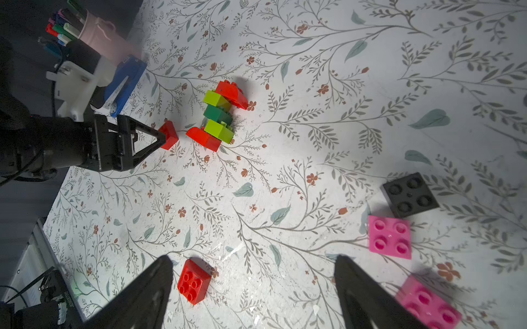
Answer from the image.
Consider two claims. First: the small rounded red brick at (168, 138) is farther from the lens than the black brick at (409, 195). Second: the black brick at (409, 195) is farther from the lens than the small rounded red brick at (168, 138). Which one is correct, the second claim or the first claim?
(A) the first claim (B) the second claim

A

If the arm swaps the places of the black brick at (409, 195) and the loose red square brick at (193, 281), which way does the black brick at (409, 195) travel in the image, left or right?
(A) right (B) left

B

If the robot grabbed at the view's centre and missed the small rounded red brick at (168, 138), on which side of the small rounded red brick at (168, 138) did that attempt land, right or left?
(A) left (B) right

B

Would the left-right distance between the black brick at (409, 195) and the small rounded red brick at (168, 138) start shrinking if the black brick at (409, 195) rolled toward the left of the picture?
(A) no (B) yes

B

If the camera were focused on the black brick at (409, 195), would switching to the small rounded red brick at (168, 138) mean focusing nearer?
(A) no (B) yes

A

